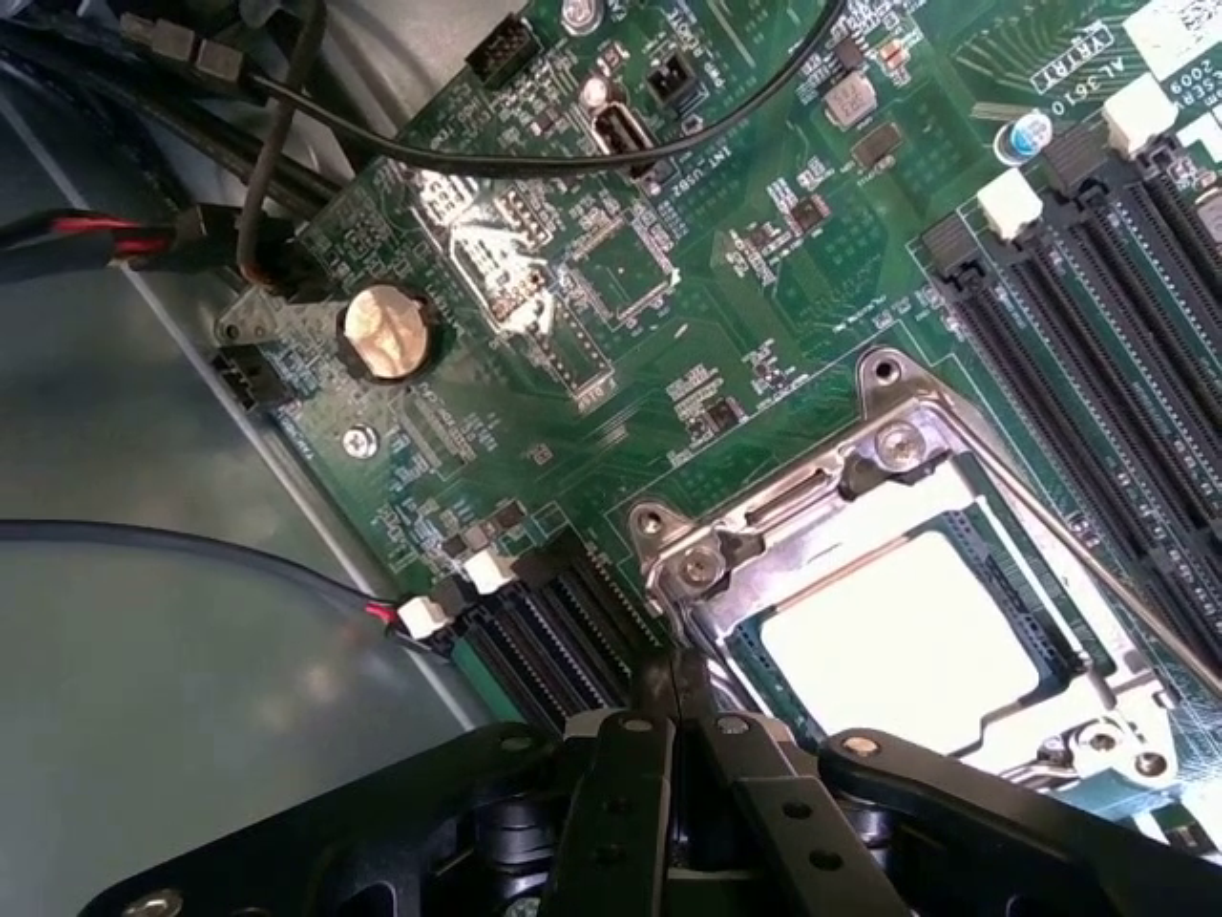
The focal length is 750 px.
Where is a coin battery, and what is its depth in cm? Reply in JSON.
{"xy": [386, 331], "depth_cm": 16.0}
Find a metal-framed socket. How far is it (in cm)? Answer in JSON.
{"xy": [898, 451], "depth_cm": 13.9}
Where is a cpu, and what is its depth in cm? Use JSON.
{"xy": [905, 635], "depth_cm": 14.6}
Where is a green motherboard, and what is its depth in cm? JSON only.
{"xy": [573, 249], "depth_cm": 15.1}
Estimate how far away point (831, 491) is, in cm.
14.4
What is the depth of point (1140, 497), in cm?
13.3
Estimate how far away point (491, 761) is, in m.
0.099
